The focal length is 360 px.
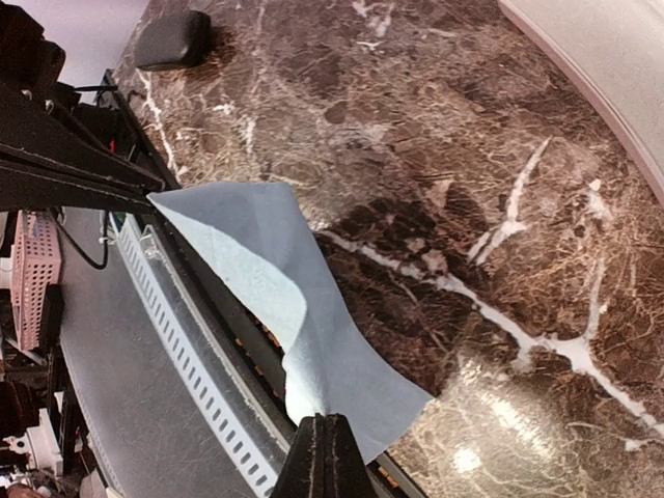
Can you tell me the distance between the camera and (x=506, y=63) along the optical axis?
150 mm

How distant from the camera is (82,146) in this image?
0.311 ft

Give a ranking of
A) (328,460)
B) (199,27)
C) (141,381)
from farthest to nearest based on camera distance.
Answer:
(141,381)
(199,27)
(328,460)

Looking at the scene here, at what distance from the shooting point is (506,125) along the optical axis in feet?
0.496

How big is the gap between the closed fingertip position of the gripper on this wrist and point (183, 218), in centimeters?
8.7

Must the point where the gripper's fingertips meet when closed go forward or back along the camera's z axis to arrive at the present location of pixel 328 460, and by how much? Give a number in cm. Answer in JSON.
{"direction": "back", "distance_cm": 2.4}

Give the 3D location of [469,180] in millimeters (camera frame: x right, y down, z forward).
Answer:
(72, -34, 162)

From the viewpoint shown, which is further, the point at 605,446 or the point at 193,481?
the point at 193,481

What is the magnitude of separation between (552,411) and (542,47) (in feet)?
0.578

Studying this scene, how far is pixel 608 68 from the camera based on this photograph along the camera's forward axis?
0.382ft

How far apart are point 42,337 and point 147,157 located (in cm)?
53.0

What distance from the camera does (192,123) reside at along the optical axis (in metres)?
0.306

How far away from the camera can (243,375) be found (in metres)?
0.247

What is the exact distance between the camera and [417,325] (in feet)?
0.573

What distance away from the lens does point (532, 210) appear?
0.472 feet

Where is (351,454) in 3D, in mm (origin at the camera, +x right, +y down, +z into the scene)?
(6, 46, 70)

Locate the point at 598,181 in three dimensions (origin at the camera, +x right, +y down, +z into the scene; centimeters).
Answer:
(12.4, -3.1, 12.5)

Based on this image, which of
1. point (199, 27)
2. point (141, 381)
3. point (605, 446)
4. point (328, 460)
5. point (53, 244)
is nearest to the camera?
point (328, 460)

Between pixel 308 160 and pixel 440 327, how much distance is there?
5.07 inches

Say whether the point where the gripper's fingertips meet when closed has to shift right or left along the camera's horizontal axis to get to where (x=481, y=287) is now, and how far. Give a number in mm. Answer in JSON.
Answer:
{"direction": "right", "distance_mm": 75}

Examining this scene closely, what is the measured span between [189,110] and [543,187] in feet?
1.009

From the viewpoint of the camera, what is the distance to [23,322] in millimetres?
553

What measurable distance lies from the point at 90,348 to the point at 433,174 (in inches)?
20.58

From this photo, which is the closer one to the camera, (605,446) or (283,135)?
(605,446)

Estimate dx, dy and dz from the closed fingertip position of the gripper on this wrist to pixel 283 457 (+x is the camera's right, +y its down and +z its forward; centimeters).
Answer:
(-2.7, 9.1, 12.3)

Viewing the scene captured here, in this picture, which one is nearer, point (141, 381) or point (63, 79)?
point (141, 381)

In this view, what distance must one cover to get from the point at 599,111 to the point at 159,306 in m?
0.363
